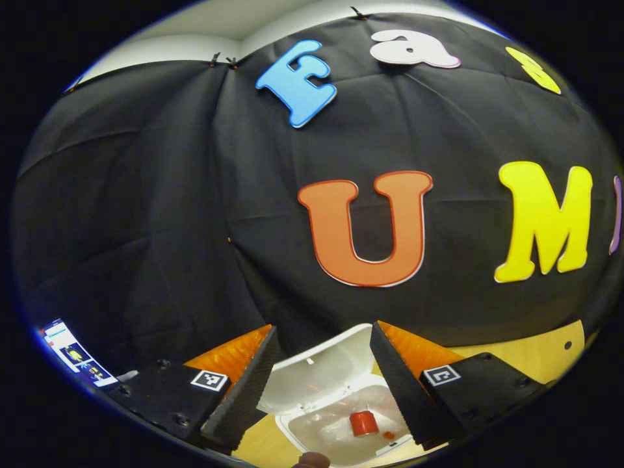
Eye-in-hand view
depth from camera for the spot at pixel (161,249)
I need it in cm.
49.4 cm

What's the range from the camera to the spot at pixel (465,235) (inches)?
13.5 in

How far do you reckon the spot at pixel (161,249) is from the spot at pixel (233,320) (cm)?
34.6 cm

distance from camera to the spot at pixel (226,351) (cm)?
9.4 cm

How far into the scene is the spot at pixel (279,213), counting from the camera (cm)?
54.6 cm

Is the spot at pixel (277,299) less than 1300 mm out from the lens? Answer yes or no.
yes

